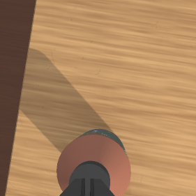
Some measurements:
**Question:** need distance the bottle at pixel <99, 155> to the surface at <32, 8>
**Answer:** Roughly 978 millimetres in a straight line.

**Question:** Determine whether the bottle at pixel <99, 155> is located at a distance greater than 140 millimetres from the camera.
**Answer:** yes

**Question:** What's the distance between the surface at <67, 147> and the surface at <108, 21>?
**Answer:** Best guess: 177 millimetres.

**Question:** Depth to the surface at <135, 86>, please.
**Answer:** Close to 323 millimetres.

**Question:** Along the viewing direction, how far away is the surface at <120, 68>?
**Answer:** Around 326 millimetres.

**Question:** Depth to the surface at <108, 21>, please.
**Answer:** About 330 millimetres from the camera.

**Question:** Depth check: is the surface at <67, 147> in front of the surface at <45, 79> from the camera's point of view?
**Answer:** yes

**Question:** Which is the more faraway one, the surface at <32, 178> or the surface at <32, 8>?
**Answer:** The surface at <32, 8> is farther.

